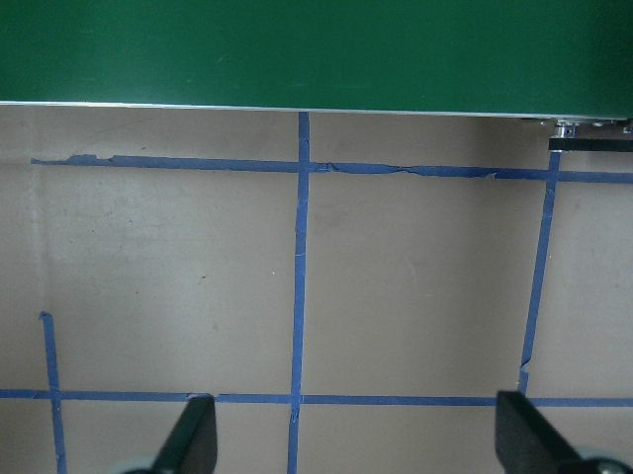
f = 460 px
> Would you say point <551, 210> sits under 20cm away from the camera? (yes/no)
No
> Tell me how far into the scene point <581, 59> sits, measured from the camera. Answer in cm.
Maybe 35.0cm.
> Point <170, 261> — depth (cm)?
About 44.9cm.
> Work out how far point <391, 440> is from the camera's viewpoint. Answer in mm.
It's 498mm away.
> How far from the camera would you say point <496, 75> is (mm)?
Approximately 349mm.
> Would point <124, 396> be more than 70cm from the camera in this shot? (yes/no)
No
